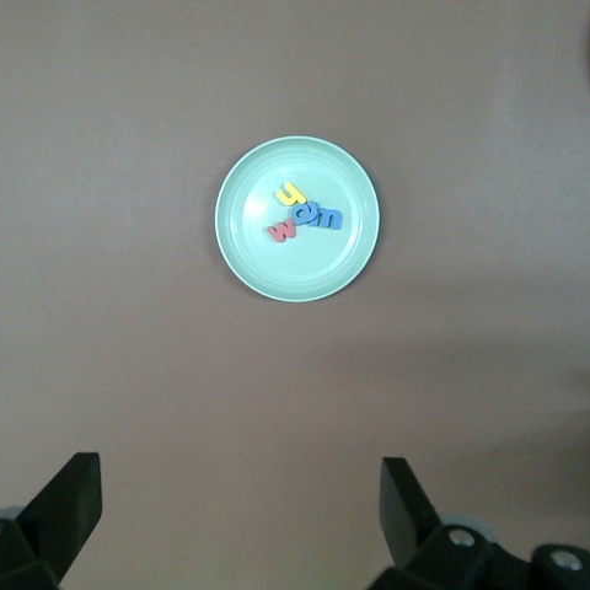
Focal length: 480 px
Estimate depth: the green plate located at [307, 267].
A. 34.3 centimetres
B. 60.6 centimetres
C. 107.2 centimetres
B
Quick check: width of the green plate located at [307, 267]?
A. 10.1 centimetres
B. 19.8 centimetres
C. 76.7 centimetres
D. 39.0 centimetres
B
